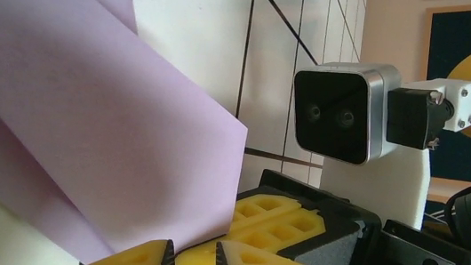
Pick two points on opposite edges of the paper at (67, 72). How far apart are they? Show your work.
Actual size ≈ 4.2 cm
Endpoints: (15, 133), (115, 18)
Apparent size = √((115 - 15)² + (133 - 18)²) = 152 px
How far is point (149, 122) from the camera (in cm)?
10.8
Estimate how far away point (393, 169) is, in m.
0.16
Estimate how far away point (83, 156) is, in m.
0.10
